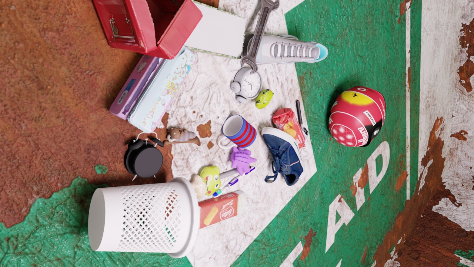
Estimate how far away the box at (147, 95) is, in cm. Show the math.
Opposite edges: (184, 46), (134, 126)
Physical size parallel to the image plane ≈ 21.4 cm
Size in the image = √((184 − 134)² + (126 − 46)²) = 94 px
Focal length ≈ 340 px
Depth = focal length × physical size / size in the image = 340 × 21.4 / 94 = 77.4 cm
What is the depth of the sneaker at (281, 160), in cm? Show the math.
Opposite edges: (283, 131), (287, 185)
Physical size parallel to the image plane ≈ 18.5 cm
Size in the image = √((287 − 283)² + (185 − 131)²) = 54 px
Depth = focal length × physical size / size in the image = 340 × 18.5 / 54 = 116.5 cm
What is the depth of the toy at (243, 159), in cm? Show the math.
Opposite edges: (233, 146), (255, 161)
Physical size parallel to the image plane ≈ 8.3 cm
Size in the image = √((255 − 233)² + (161 − 146)²) = 27 px
Depth = focal length × physical size / size in the image = 340 × 8.3 / 27 = 104.5 cm
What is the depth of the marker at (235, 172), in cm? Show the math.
Opposite edges: (219, 175), (252, 167)
Physical size parallel to the image plane ≈ 10.8 cm
Size in the image = √((252 − 219)² + (175 − 167)²) = 34 px
Depth = focal length × physical size / size in the image = 340 × 10.8 / 34 = 108.0 cm
